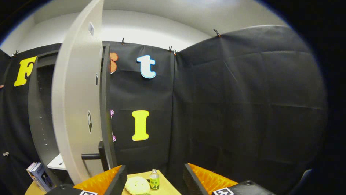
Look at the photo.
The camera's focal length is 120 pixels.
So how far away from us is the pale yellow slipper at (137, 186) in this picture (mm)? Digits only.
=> 520
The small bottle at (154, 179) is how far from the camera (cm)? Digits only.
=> 59.1
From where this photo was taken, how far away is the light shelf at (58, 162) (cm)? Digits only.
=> 29.5
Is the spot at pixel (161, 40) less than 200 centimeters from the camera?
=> yes
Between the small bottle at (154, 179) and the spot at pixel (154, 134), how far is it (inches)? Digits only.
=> 22.1
